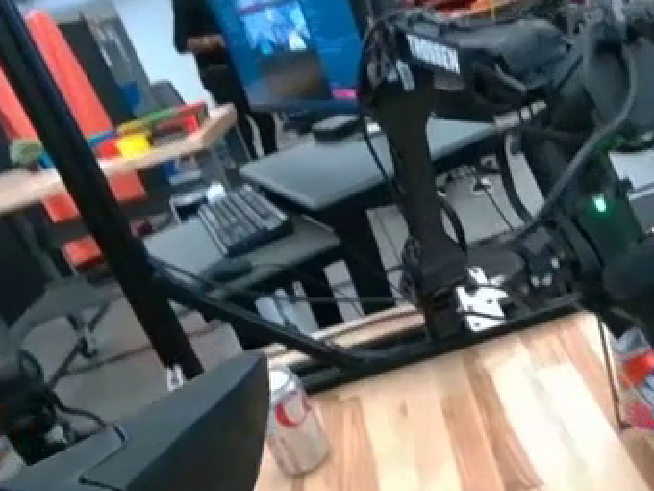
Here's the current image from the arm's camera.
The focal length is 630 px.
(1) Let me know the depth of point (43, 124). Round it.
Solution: 0.76 meters, roughly.
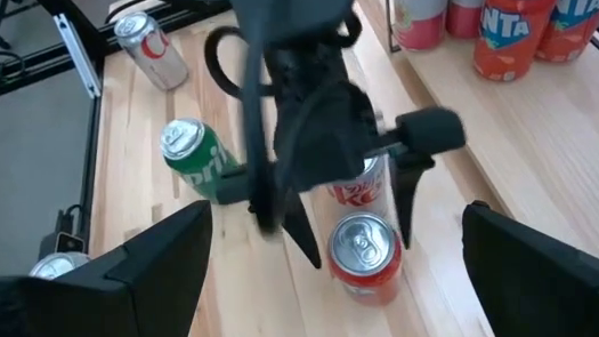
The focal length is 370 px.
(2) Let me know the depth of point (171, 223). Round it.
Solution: 0.09 meters, roughly.
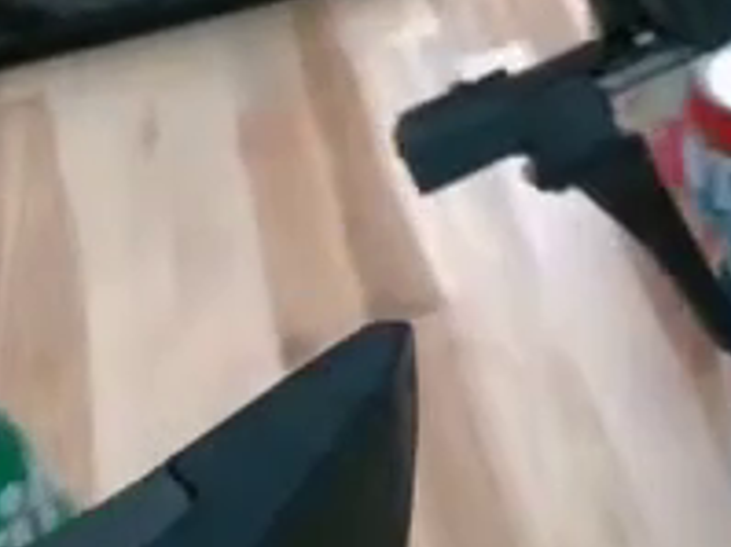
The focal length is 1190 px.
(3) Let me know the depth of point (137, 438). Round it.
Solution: 0.58 meters, roughly.
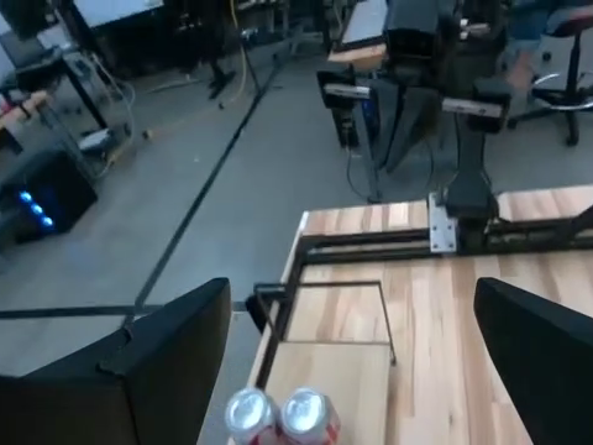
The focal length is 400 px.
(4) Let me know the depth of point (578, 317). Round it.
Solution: 0.08 meters, roughly.
